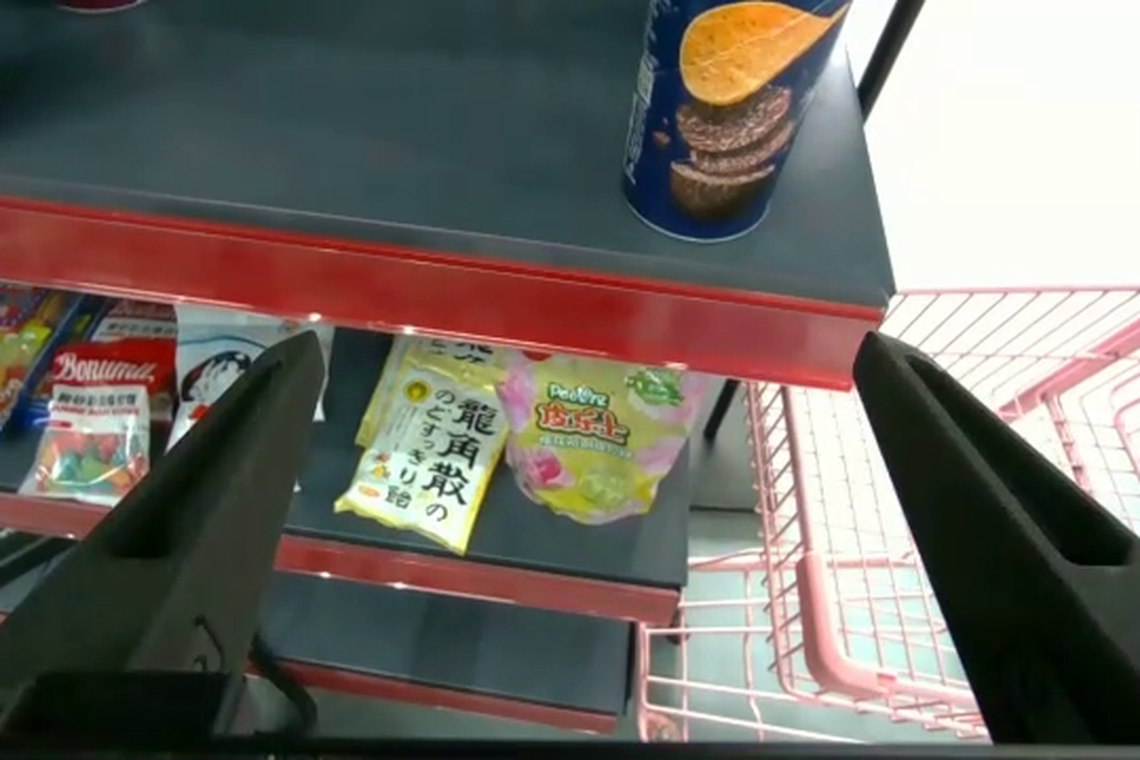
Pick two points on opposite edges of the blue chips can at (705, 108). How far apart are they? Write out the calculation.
Actual size ~ 6.2 cm
Edges: (634, 95), (798, 125)
Size in the image = sqrt((798 - 634)**2 + (125 - 95)**2) = 167 px
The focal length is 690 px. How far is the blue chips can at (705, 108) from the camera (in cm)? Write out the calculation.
Depth = focal length * actual size / size in the image = 690 * 6.2 / 167 = 25.6 cm
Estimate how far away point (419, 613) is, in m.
0.994
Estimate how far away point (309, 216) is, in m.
0.295
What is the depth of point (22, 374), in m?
0.699
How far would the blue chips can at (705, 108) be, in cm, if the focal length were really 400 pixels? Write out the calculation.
Depth = focal length * actual size / size in the image = 400 * 6.2 / 167 = 14.9 cm
